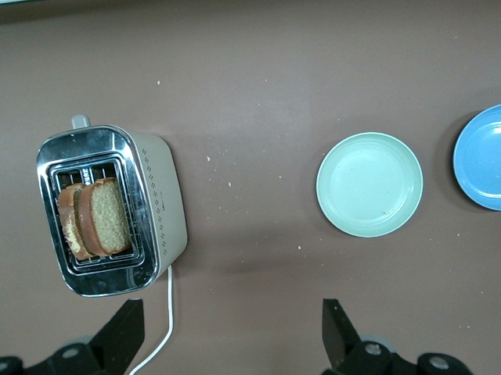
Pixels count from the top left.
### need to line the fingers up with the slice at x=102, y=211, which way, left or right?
Left.

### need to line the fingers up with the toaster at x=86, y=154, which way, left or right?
Left.

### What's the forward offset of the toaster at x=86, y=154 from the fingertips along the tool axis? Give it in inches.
10.7 inches.

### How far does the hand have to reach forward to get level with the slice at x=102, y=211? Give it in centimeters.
24.9 centimeters.

